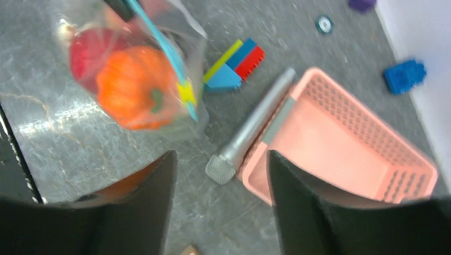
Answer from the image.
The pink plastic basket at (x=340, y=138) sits 36.7 centimeters from the gripper's fingertips.
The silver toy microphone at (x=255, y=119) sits 23.3 centimeters from the gripper's fingertips.
